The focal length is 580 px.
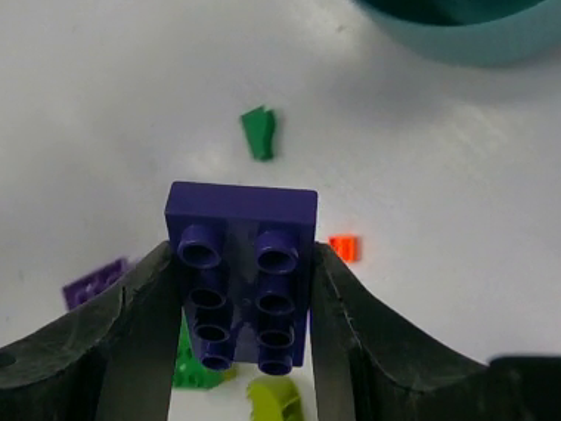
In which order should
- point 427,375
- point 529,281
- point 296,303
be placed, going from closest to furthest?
point 427,375
point 296,303
point 529,281

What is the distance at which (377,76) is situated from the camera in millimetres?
357

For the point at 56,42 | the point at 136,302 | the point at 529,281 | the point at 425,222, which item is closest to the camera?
the point at 136,302

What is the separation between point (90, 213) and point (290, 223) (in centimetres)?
36.9

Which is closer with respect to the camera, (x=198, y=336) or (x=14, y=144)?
(x=198, y=336)

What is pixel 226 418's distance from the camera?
39.7 cm

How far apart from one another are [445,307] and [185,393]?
0.628 feet

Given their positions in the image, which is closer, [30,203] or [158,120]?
[158,120]

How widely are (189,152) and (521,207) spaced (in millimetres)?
222

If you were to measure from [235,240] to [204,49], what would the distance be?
318 millimetres

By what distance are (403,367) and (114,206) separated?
39.5cm

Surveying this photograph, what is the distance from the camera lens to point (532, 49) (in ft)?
0.935

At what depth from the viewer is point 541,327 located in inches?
12.49

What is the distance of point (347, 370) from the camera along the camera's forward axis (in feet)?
0.243

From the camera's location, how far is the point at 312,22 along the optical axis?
1.234 ft

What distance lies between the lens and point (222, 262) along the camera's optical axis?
12.6 centimetres

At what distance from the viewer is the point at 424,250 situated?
34.3 cm

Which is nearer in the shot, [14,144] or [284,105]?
[284,105]

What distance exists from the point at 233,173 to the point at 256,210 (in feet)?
0.932

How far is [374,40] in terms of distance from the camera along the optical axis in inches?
14.11

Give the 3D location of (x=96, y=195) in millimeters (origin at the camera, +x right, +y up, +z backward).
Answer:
(-144, 12, -450)

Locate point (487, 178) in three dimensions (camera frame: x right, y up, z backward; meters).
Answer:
(0.117, 0.019, -0.329)

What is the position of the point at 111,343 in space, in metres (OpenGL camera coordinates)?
(-0.024, -0.019, -0.084)
